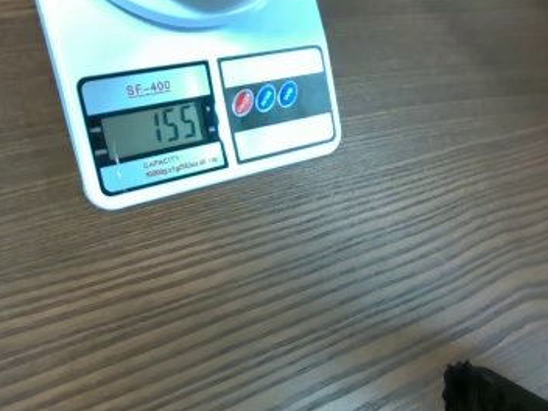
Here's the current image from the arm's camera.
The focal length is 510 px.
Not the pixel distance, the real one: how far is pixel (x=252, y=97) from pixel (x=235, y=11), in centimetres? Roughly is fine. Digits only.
4
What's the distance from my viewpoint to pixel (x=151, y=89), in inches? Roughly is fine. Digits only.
9
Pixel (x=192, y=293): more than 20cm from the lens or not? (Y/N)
Y
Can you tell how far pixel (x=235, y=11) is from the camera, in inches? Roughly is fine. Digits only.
10
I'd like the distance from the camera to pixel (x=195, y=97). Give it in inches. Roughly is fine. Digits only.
10
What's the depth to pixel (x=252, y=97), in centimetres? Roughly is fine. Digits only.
27
